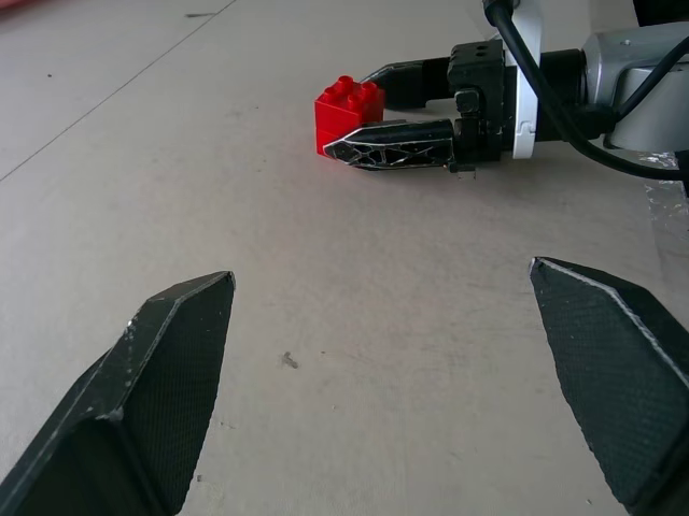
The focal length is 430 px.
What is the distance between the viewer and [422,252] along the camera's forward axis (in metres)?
0.218

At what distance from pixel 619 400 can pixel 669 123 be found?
0.631ft

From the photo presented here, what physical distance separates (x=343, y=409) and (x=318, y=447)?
1.8 centimetres

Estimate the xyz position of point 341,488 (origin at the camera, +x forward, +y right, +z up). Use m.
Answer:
(0.148, -0.001, -0.081)

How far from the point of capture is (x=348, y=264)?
21.5 cm

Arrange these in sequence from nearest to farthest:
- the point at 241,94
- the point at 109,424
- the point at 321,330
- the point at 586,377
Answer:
the point at 109,424, the point at 586,377, the point at 321,330, the point at 241,94

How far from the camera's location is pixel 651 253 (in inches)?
8.02

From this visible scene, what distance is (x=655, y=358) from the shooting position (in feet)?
0.199

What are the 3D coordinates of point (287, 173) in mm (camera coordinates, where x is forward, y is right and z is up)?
(264, -35, 54)

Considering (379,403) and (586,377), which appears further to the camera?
(379,403)

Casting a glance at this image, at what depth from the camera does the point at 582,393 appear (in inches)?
3.12

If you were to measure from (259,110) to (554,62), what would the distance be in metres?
0.199

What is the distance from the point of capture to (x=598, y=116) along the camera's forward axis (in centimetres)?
20.8

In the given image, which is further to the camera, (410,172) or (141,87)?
(141,87)

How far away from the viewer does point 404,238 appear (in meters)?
0.224

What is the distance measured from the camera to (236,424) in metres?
0.164

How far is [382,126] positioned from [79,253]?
18.3 cm

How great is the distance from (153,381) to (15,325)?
190mm

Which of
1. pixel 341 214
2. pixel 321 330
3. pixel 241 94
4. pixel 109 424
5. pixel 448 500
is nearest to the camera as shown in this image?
pixel 109 424

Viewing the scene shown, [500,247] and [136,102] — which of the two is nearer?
[500,247]

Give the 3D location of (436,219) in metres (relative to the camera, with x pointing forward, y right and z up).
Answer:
(0.231, 0.050, 0.022)

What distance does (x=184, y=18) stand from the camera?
1.483 feet

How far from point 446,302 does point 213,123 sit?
0.218m
